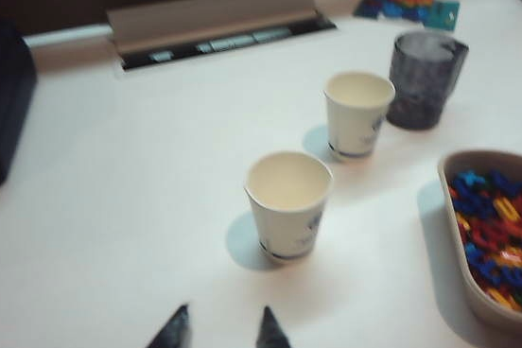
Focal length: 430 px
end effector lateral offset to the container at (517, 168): right by 26.0 cm
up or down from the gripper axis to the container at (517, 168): down
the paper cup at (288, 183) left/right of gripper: right
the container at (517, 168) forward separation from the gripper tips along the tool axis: 31.1 cm
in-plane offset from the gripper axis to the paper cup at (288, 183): right by 2.8 cm; down by 14.3 cm
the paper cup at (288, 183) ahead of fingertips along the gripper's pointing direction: 27.5 cm
